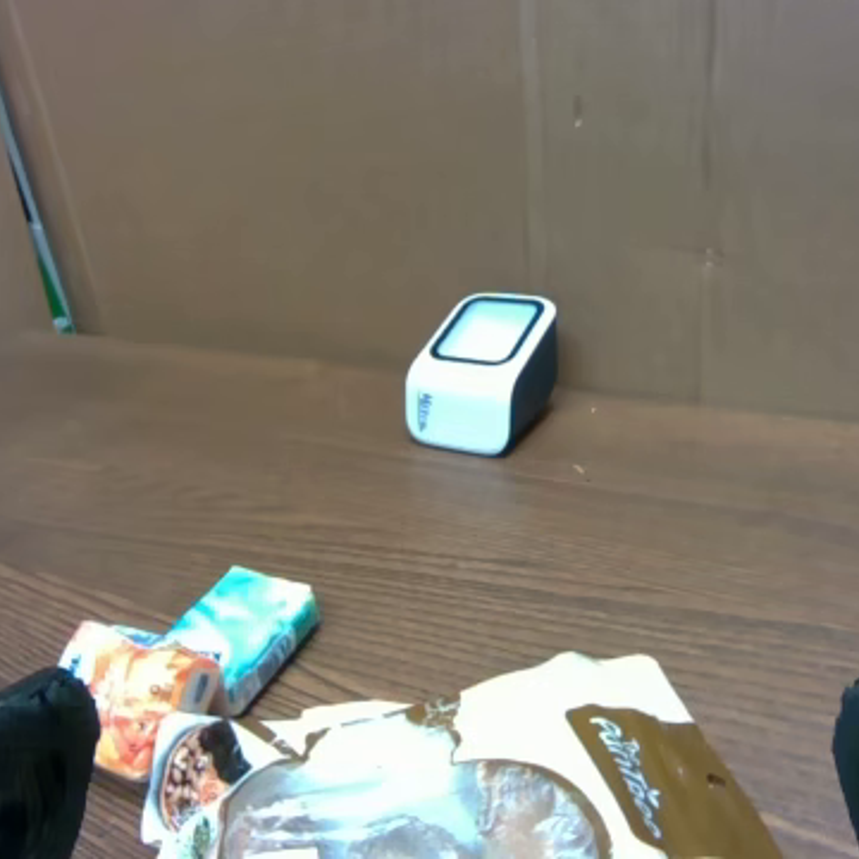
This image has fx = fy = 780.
Which arrow key, right or left, moves a cursor on this image from the beige-brown pouch toward the orange pack at pixel (139,695)?
left

Suppose the image were accidentally flipped horizontally. Would the beige-brown pouch then show up to the right or left of the teal pack at pixel (244,631)?
left

Looking from the camera, on which side of the orange pack at pixel (139,695) would you fail to find the white barcode scanner, left or right?
left

If you crop this photo from the bottom edge upward, is the white barcode scanner the last of the two to be cut away, compared with the orange pack at pixel (139,695)?
yes

If a ripple spread out evenly in all directions from the camera, which object would it pass second, the white barcode scanner or the beige-brown pouch?
the white barcode scanner

Would `dist(the white barcode scanner) > dist(the beige-brown pouch)` evaluate to true, with dist measured from the camera?
yes

